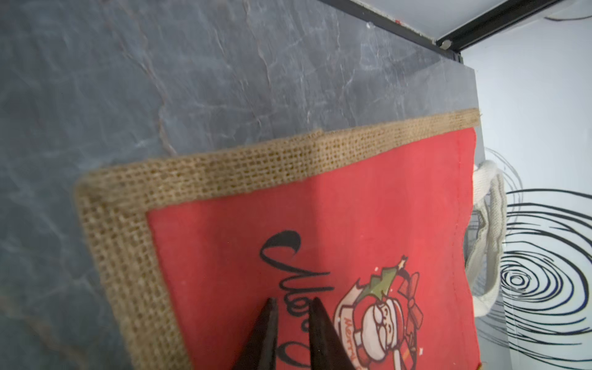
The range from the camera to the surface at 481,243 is 288 millimeters.
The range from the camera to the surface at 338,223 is 117 millimeters.
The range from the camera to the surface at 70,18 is 64 millimeters.
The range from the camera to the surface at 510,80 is 356 millimeters.
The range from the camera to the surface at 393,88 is 182 millimeters.
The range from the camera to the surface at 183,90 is 82 millimeters.
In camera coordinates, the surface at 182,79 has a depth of 82 millimeters.
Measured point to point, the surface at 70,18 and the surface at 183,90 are 34 millimeters apart.
